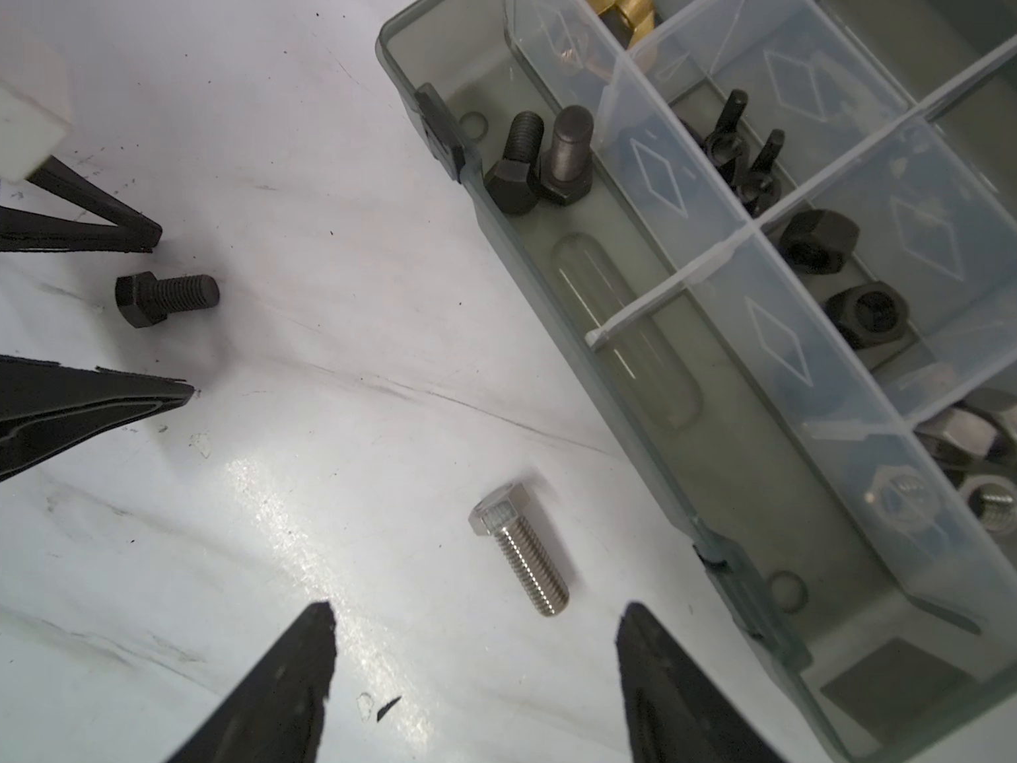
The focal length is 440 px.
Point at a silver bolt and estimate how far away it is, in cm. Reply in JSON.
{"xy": [522, 554], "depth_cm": 18.2}
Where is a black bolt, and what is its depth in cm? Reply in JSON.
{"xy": [164, 297], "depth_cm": 21.3}
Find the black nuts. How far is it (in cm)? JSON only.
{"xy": [817, 241], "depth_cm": 17.7}
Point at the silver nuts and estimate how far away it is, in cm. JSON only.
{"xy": [984, 433], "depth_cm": 15.9}
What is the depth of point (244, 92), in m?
0.246
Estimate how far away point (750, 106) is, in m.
0.198
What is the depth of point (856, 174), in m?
0.167
